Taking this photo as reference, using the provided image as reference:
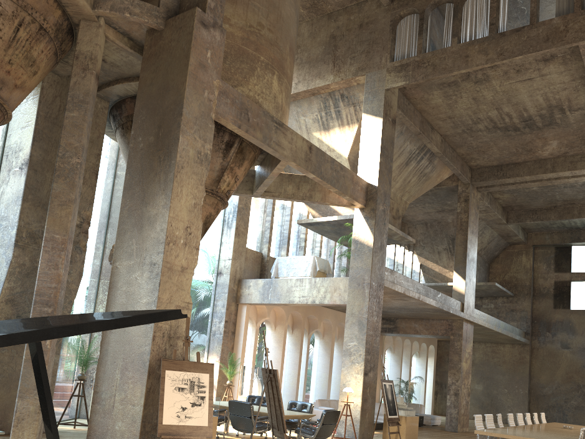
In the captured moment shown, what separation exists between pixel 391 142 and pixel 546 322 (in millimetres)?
16450

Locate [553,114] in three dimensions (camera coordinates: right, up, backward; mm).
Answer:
(7367, 2925, -15951)

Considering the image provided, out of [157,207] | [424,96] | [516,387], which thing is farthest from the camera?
[516,387]

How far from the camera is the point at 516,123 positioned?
54.7 feet

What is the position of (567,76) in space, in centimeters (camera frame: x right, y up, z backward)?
(680, 350, -1411)

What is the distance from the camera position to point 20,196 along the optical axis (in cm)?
943

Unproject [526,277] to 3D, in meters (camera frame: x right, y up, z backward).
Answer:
(11.49, -2.83, -26.78)

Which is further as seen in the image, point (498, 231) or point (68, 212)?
point (498, 231)

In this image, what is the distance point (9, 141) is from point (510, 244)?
23793 millimetres

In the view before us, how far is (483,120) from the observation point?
54.7 ft

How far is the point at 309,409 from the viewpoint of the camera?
11.4 metres

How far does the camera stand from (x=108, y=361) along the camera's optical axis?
288 inches

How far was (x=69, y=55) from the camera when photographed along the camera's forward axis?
952 cm

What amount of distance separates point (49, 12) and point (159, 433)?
5.99 m

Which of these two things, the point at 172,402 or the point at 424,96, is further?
the point at 424,96

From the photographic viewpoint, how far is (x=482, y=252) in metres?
26.6

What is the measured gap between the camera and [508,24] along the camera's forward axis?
1931cm

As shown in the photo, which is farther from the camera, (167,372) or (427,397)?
(427,397)

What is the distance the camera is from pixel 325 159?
12.3 m

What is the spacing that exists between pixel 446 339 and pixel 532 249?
20.1 feet

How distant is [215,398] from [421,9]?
52.8 m

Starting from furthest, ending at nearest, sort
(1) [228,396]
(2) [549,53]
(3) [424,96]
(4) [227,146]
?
(3) [424,96], (1) [228,396], (2) [549,53], (4) [227,146]

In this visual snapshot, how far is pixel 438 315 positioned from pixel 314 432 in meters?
9.83
